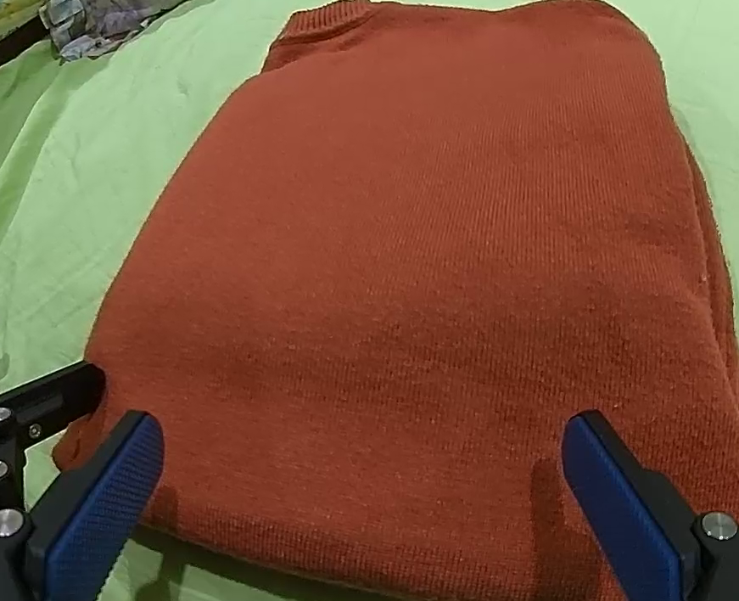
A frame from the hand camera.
deeper of pixel (682,247) and pixel (131,107)	pixel (131,107)
deeper of pixel (131,496) and pixel (137,10)	pixel (137,10)
deeper of pixel (588,446) and pixel (108,52)	pixel (108,52)
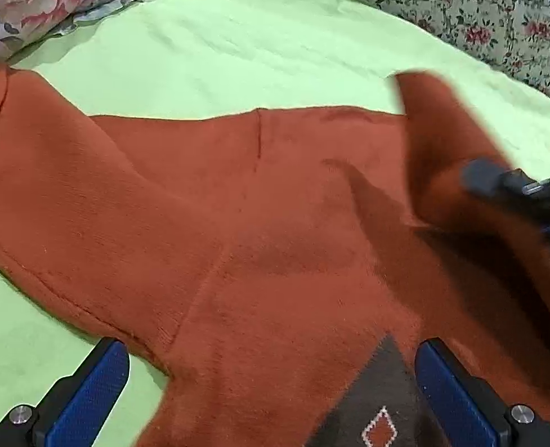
deeper of pixel (363,362) and pixel (249,97)	pixel (249,97)
deeper of pixel (280,260) and pixel (212,367)	pixel (280,260)
deeper of pixel (103,18) and pixel (24,150)	pixel (103,18)
